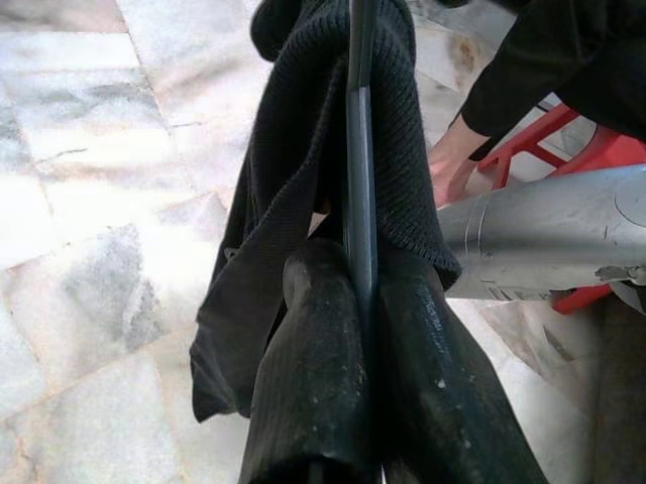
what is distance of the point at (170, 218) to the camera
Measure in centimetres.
approx. 86.3 cm
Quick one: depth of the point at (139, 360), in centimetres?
approx. 74.8 cm
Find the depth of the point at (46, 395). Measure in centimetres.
approx. 69.1 cm
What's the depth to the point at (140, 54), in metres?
approx. 0.982 m
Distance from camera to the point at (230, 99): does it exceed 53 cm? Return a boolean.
true
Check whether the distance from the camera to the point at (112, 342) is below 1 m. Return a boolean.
true
